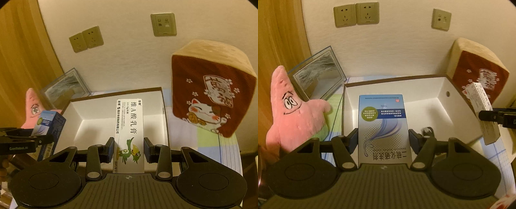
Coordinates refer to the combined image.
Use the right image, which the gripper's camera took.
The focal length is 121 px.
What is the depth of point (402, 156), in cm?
12.3
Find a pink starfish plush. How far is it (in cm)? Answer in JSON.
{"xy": [293, 112], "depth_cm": 22.2}
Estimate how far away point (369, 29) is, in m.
0.399
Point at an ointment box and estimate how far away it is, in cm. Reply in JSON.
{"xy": [479, 98], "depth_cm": 17.7}
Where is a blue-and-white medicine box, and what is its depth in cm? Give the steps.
Location: (381, 121)
Edge pixels: (358, 130), (408, 129)
Size in the image = sqrt((408 - 358)^2 + (130 - 129)^2) = 50 px
True size: about 6.0 cm
Depth = focal length * true size / size in the image = 121 * 6.0 / 50 = 14.5 cm
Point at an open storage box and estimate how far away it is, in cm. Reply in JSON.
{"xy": [427, 90], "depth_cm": 41.0}
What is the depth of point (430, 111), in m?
0.408
